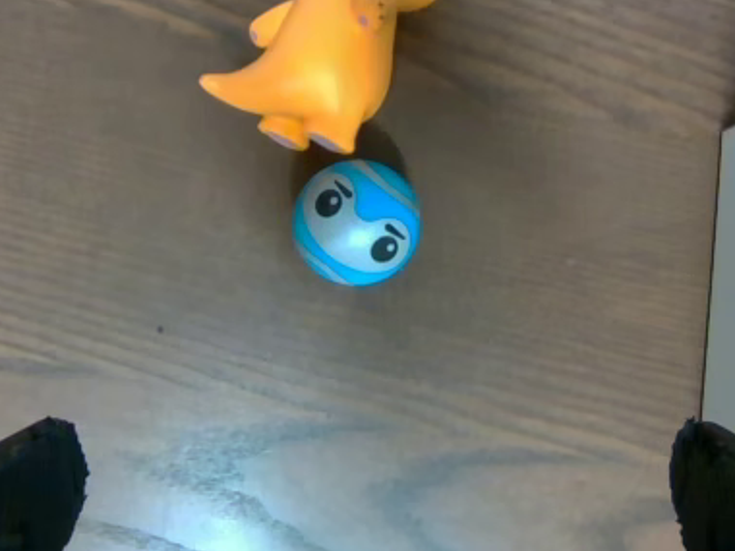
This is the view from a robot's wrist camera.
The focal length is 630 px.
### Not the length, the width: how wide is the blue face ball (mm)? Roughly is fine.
55 mm.

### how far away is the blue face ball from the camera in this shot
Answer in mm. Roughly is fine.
266 mm.

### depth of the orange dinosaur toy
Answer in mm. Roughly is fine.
276 mm.

